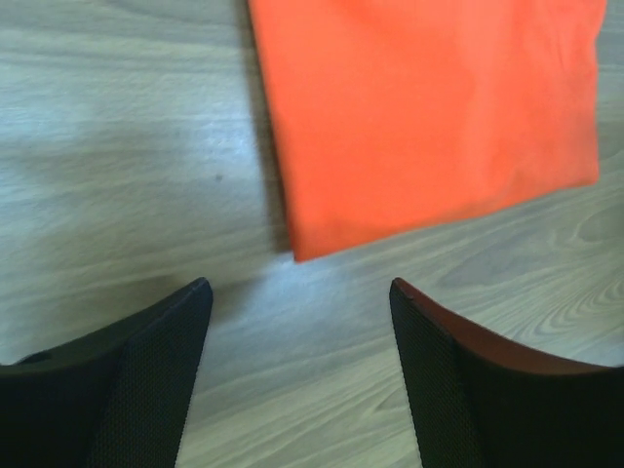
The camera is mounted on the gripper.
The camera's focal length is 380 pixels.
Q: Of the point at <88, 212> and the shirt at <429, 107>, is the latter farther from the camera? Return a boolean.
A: True
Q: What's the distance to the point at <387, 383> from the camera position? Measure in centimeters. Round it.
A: 23
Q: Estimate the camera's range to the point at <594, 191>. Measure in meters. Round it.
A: 0.31
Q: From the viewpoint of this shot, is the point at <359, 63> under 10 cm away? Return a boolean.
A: False
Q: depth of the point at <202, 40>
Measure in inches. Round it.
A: 6
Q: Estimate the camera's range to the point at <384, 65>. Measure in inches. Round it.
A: 7
